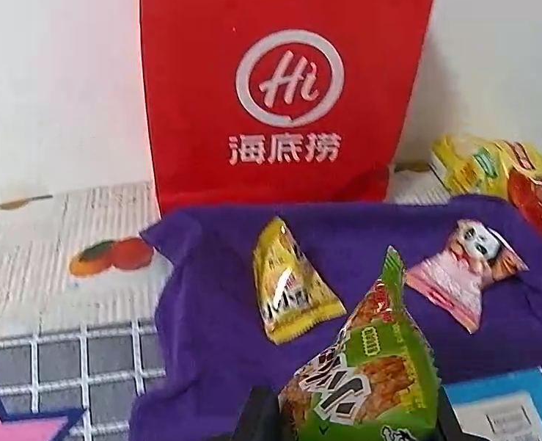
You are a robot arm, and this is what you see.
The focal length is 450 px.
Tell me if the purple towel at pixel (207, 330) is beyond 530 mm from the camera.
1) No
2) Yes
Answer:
1
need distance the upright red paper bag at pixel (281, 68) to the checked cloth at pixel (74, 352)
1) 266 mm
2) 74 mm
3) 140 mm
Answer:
1
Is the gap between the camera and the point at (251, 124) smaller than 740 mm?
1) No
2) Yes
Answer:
2
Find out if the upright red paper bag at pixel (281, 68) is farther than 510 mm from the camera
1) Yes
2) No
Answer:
2
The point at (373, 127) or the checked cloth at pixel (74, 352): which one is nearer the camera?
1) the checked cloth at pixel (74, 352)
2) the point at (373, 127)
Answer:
1
